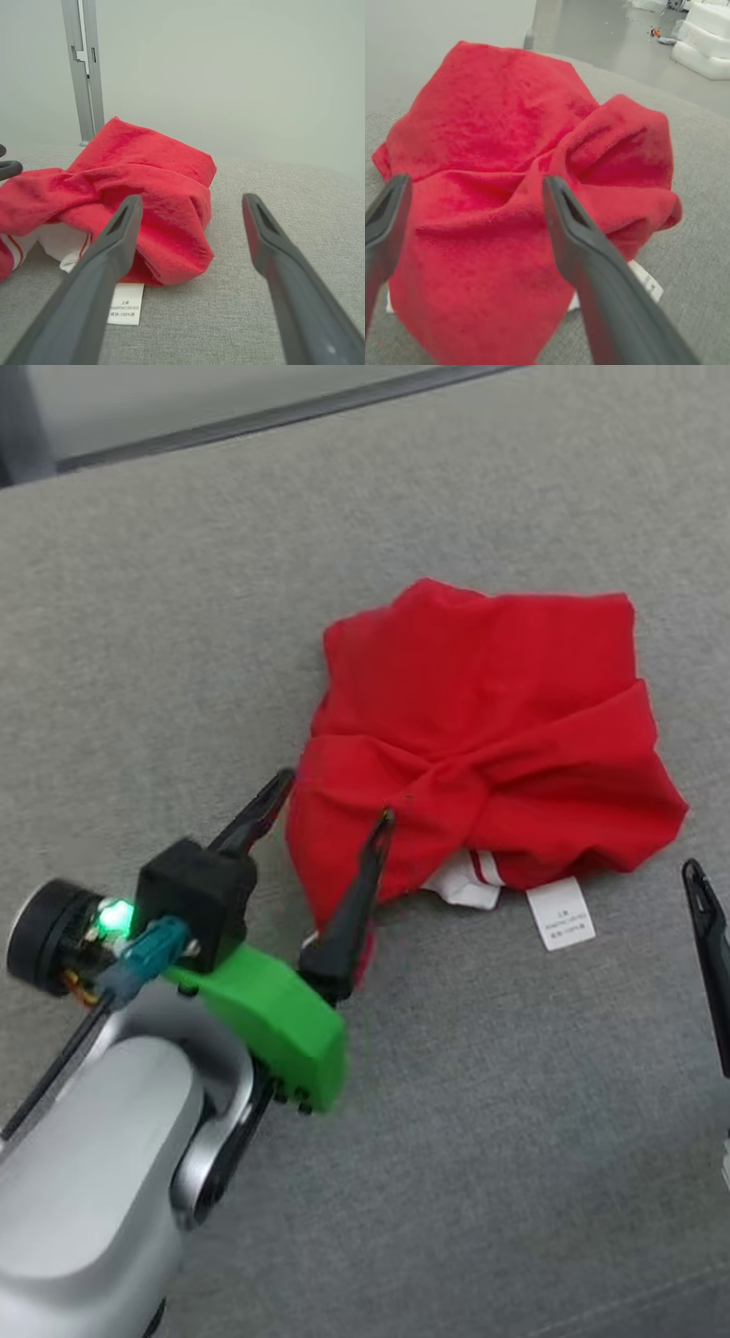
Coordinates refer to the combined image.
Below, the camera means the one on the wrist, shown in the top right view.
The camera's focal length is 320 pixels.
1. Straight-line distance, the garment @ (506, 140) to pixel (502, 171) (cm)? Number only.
1.7
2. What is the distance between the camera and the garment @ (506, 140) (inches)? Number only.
6.1
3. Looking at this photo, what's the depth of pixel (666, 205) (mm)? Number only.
174
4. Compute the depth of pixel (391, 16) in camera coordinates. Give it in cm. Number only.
59.5
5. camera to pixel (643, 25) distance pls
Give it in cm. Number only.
250.2
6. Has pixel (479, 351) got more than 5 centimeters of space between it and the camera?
Yes.
